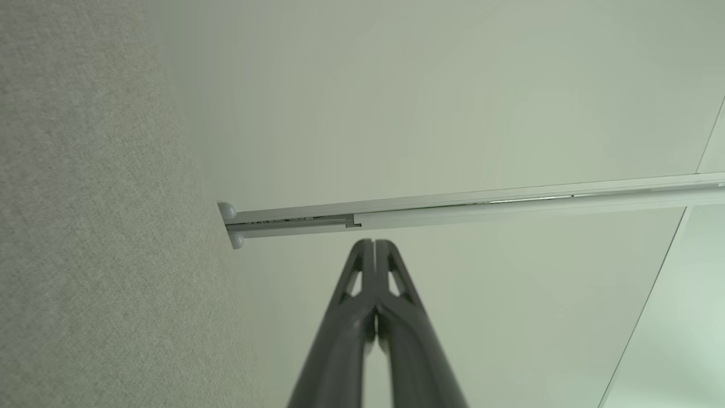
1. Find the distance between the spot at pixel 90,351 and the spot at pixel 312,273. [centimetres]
Approximately 60.6 cm.
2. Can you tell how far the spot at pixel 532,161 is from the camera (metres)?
It's roughly 0.676 m from the lens.
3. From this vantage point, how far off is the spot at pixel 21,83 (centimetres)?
Around 16.1 cm.
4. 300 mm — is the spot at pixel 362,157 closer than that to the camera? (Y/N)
N.
